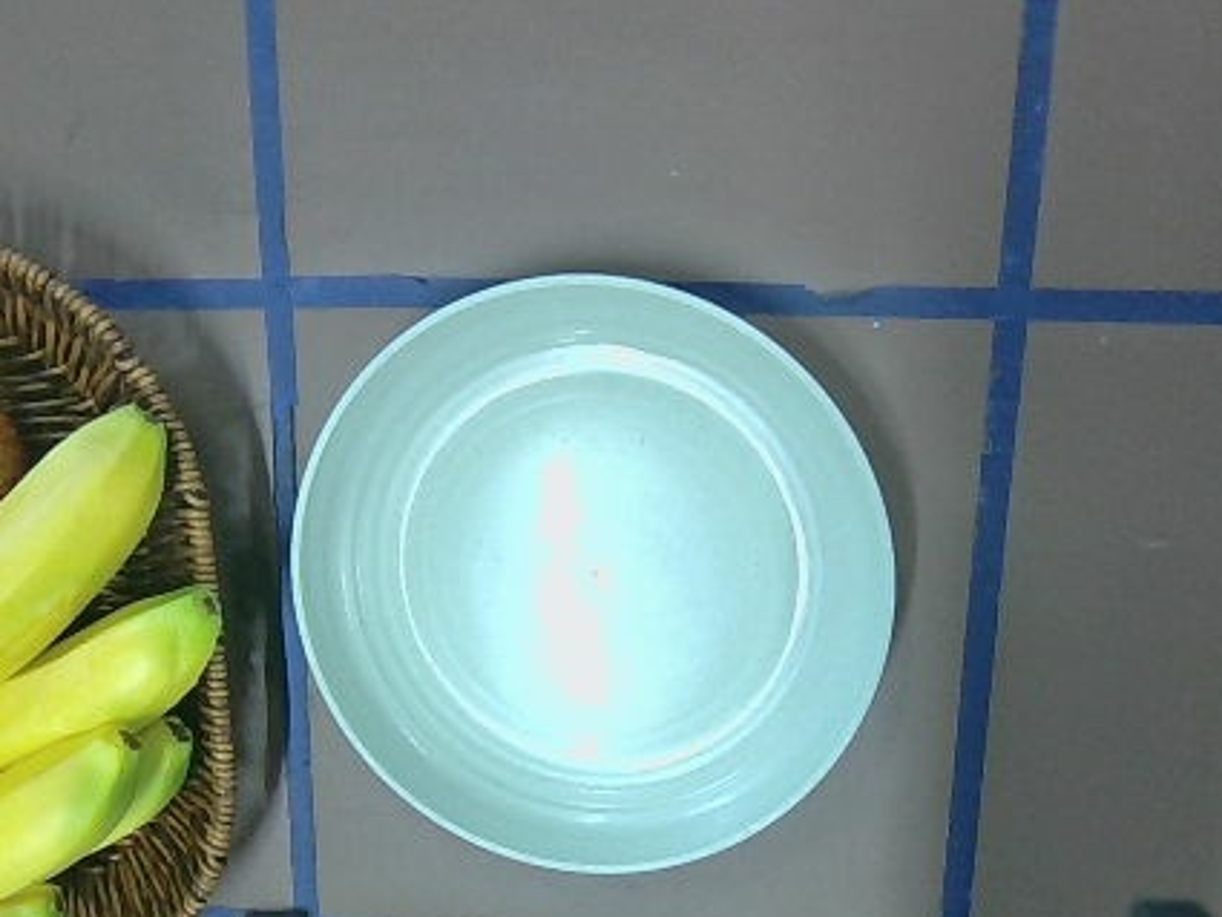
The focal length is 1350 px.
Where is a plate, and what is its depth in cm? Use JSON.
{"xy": [593, 576], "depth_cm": 45.1}
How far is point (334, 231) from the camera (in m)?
0.443
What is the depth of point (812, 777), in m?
0.440
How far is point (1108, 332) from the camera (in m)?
0.411
